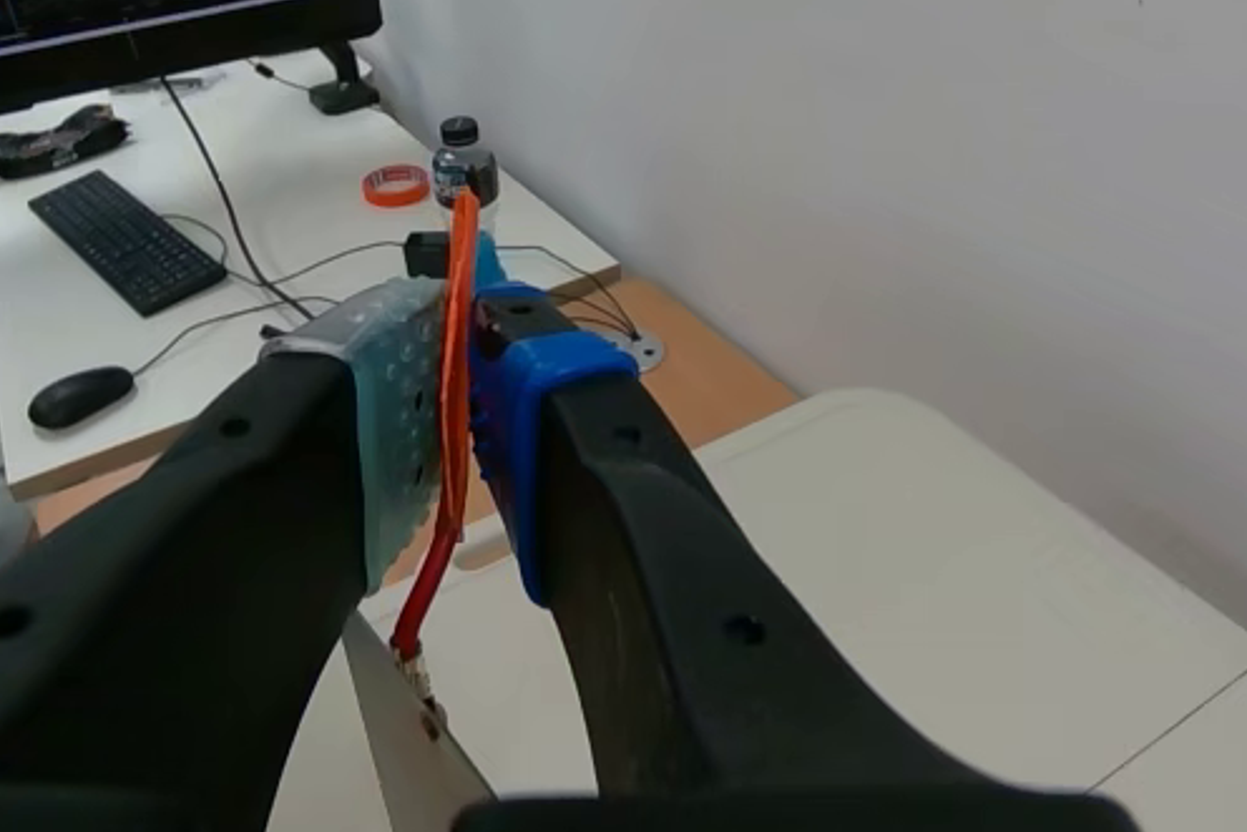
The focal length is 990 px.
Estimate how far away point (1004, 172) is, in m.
0.684
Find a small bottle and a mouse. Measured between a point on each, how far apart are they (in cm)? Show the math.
Small bottle: at (466, 164), depth ≈ 103.4 cm
Mouse: at (79, 395), depth ≈ 101.6 cm
Difference across the image ≈ 46.8 cm
Depth difference = 103.4 - 101.6 = 1.8 cm
Distance = √(difference across the image² + depth difference²) = √(46.8² + 1.8²) = 46.8 cm
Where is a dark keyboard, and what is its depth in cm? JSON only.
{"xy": [124, 240], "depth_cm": 130.2}
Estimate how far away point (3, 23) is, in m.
1.241
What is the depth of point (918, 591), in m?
0.521
